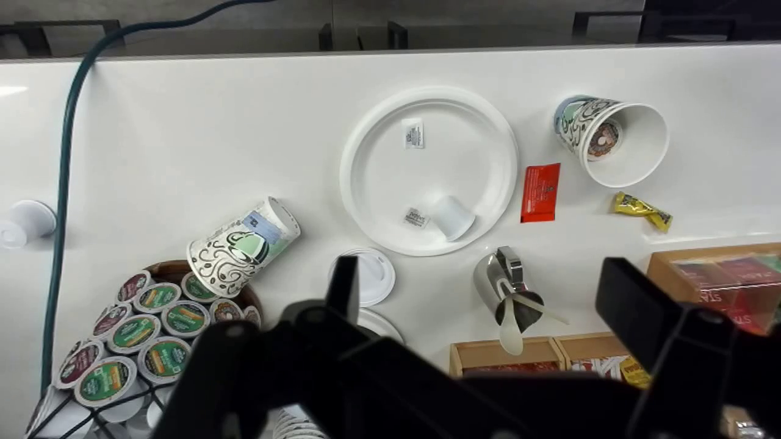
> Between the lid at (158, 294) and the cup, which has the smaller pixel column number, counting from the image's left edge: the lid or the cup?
the lid
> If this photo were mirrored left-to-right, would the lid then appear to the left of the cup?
no
